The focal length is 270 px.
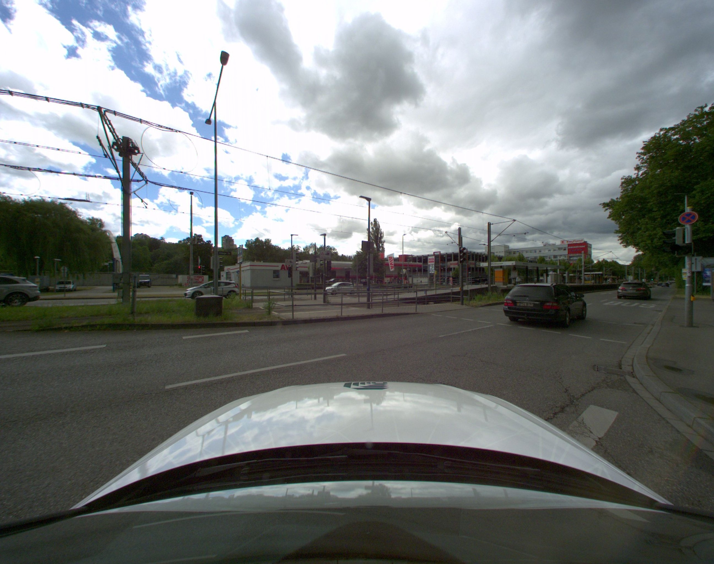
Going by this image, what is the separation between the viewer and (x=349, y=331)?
781 cm

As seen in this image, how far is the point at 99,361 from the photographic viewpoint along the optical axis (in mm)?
4900

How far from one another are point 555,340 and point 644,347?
160 centimetres

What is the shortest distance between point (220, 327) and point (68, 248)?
52.1 m

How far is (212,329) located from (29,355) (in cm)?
328

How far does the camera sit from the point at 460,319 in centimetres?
1020

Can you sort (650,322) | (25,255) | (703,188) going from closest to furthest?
1. (650,322)
2. (703,188)
3. (25,255)

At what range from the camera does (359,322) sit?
9.18 metres

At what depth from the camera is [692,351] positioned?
562cm

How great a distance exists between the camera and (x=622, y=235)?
123ft

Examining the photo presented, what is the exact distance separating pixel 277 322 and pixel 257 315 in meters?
1.44

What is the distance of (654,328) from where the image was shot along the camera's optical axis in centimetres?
846

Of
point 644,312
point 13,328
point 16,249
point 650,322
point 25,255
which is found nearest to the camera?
point 13,328

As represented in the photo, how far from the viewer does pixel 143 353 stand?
5396mm

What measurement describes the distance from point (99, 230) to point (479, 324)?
6036 cm

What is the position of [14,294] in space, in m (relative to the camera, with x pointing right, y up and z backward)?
(-18.38, -0.75, -14.12)

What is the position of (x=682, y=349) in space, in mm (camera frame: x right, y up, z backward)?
(6981, -1479, -5817)

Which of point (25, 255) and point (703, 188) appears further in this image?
point (25, 255)

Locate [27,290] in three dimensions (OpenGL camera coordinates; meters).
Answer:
(-18.20, -0.54, -14.51)

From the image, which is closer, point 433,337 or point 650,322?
point 433,337

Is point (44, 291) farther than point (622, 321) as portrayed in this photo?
Yes

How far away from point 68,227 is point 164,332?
54.3m

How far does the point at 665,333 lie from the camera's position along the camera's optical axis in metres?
7.77
